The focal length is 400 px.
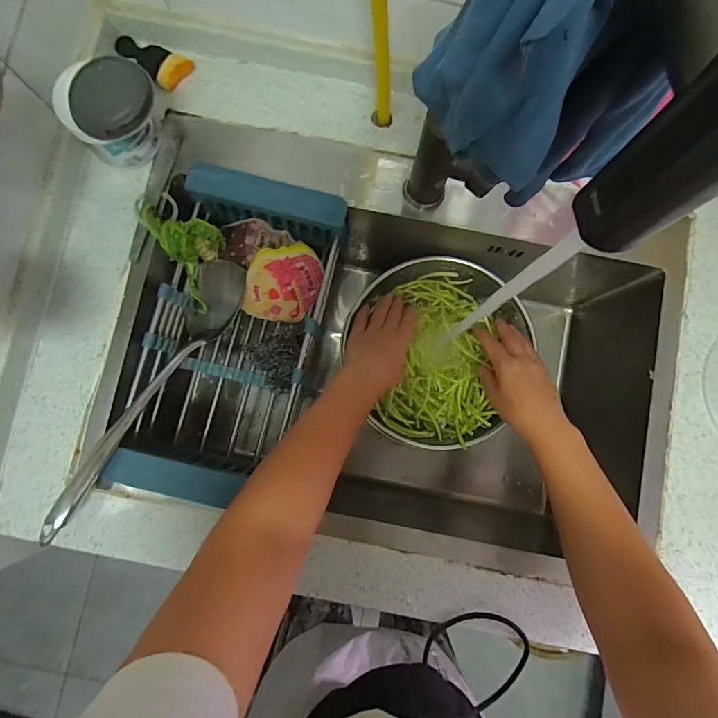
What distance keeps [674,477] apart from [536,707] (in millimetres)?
1260

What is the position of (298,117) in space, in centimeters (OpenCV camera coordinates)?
(-7.5, -29.7, 48.9)

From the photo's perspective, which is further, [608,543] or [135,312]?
[135,312]

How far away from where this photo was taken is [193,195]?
0.486 meters

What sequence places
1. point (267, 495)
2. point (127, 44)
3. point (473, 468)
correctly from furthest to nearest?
1. point (473, 468)
2. point (127, 44)
3. point (267, 495)

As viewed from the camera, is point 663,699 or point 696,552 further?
point 696,552

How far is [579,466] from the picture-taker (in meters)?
0.385

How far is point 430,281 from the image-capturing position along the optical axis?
562 millimetres

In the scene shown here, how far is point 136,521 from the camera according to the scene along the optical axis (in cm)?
43.3

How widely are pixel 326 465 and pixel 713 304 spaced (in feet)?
1.598

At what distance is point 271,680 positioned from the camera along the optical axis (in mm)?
641

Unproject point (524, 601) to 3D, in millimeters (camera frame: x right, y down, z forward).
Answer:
(179, 262, 428)

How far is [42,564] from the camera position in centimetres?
111.8

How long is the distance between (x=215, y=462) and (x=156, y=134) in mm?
397

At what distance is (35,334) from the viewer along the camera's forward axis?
0.444 metres

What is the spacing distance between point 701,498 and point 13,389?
769 millimetres

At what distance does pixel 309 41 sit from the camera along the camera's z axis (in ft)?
1.463

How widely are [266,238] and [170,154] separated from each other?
0.145 m

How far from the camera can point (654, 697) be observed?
0.912 ft

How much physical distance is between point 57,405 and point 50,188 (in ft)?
0.781

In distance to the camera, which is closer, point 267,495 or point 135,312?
point 267,495

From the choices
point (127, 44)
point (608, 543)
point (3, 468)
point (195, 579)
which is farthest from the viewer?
point (127, 44)

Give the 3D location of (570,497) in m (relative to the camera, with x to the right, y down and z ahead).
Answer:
(0.199, 0.130, 0.372)
